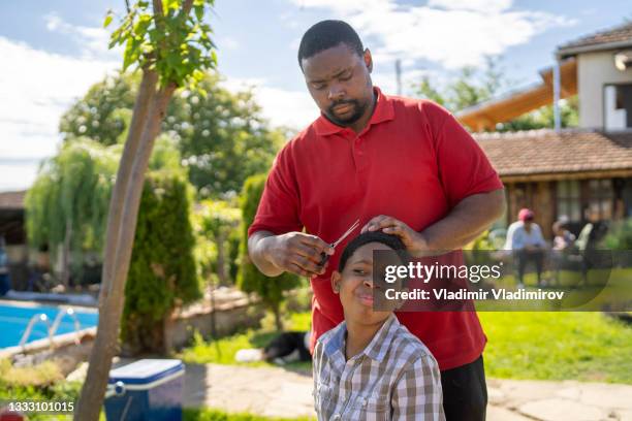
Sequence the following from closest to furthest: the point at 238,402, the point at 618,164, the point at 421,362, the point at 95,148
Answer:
the point at 421,362 → the point at 238,402 → the point at 618,164 → the point at 95,148

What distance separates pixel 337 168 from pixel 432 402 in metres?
0.73

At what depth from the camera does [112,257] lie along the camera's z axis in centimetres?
331

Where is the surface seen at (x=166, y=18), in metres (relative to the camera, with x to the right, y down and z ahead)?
(-0.73, -0.94, 3.06)

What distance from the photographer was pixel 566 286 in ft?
6.36

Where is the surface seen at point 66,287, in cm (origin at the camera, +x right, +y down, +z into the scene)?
(-685, 211, 1725)

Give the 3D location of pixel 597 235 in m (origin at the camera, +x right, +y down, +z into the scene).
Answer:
(5.61, 0.50, 12.52)

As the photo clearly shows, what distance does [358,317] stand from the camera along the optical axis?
183cm

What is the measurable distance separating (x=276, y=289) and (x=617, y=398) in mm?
4612

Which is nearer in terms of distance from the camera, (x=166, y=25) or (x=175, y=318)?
(x=166, y=25)

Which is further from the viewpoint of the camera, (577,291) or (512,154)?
(512,154)

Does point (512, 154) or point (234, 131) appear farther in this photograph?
point (234, 131)

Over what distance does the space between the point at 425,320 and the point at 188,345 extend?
694 cm

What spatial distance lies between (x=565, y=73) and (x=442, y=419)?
16.0 metres

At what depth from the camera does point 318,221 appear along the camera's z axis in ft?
6.53

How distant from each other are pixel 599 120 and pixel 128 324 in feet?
39.5

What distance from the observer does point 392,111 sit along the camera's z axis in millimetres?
1931

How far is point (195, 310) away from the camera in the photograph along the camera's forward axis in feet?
28.9

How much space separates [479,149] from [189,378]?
494cm

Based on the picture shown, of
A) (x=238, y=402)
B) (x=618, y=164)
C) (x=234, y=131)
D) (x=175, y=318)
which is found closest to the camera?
(x=238, y=402)

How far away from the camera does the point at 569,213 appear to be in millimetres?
14180

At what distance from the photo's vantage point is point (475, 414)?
188 cm

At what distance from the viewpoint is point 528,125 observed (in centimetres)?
2841
